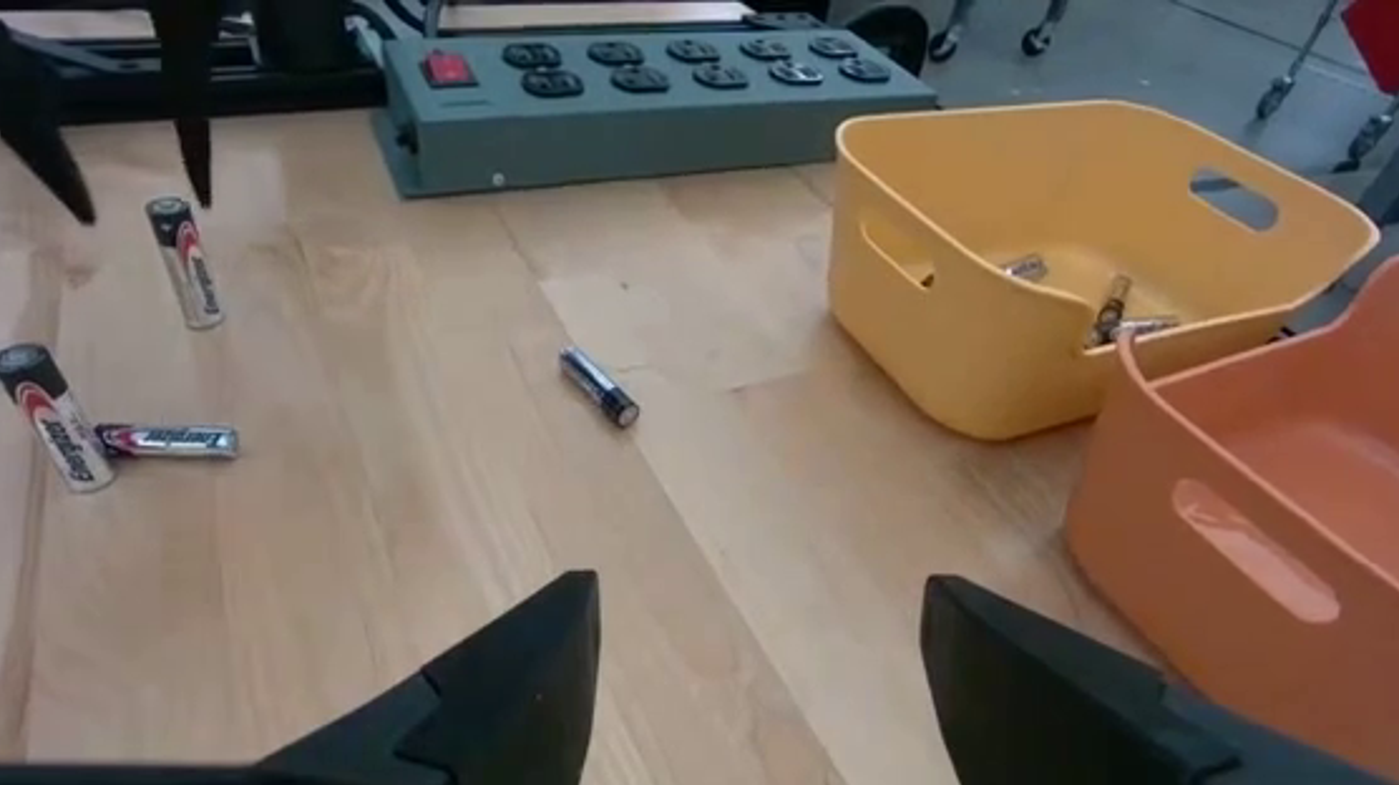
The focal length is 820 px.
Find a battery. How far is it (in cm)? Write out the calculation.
Position in the image: (26, 373)
Endpoints: (11, 344), (101, 486)
Size in pixels = √((101 − 11)² + (486 − 344)²) = 168 px
True size ≈ 4.9 cm
Distance = focal length × true size ÷ size in pixels = 820 × 4.9 ÷ 168 = 23.9 cm
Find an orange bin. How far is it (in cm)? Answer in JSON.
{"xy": [1279, 517], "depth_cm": 19.5}
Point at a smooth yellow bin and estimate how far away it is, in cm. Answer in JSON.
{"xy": [1055, 179], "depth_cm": 40.9}
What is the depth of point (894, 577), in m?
0.267
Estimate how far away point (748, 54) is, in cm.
50.3
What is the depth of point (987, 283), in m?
0.265
